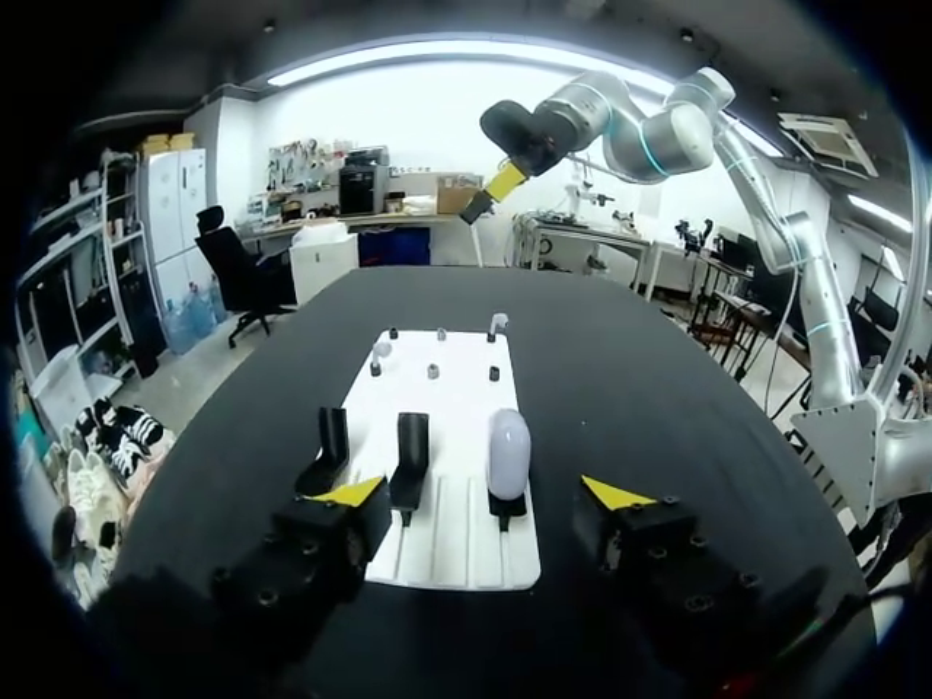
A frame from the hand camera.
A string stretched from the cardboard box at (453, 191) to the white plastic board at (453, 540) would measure 95.8 in.
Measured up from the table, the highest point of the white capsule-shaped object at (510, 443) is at 2.8 in.
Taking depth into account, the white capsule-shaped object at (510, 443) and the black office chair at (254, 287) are 92.8 in apart.
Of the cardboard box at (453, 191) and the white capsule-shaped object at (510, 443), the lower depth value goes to the white capsule-shaped object.
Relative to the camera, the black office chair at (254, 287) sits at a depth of 66.4 in.
